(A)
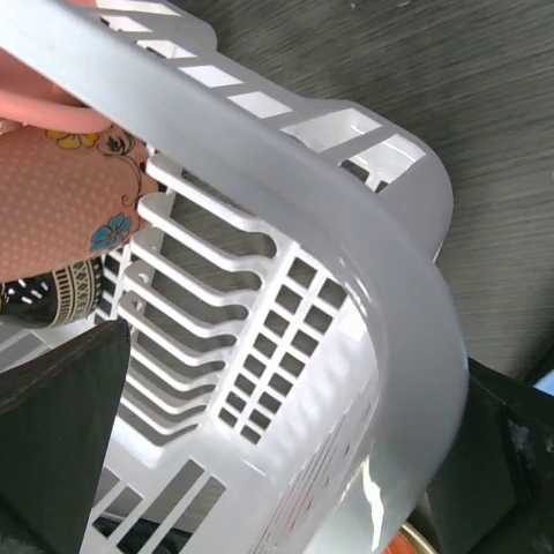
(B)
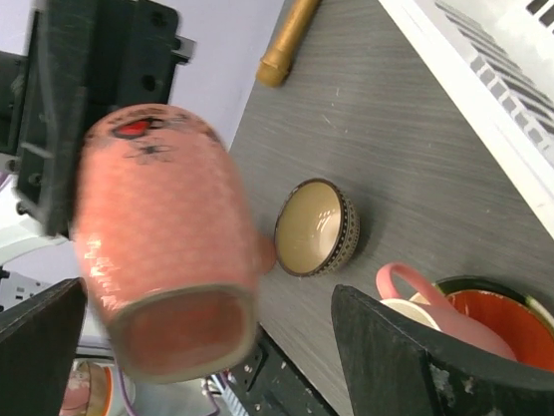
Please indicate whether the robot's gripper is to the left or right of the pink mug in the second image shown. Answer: Left
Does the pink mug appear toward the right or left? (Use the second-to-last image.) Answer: Left
